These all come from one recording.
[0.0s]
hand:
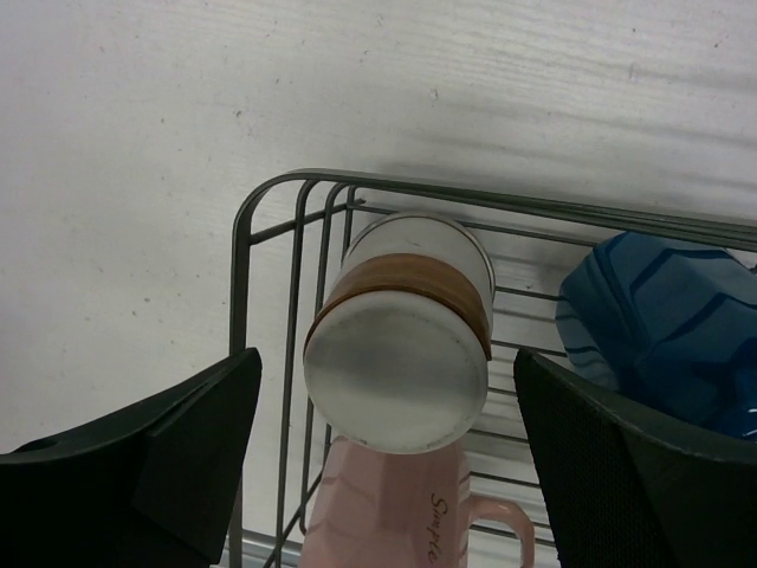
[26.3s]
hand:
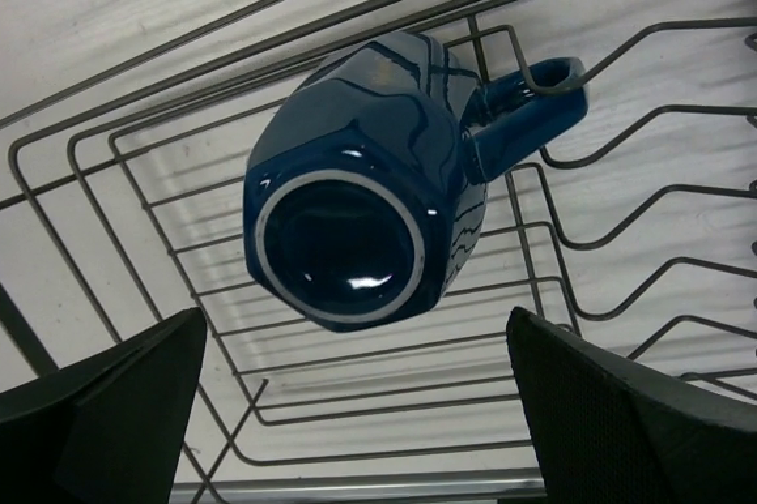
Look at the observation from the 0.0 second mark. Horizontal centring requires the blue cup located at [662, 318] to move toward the left.
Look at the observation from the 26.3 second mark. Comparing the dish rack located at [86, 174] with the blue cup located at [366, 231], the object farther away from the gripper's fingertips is the dish rack.
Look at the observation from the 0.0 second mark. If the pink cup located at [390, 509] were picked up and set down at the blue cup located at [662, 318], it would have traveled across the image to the right.
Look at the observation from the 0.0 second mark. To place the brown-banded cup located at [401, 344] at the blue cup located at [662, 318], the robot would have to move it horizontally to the right in the image.
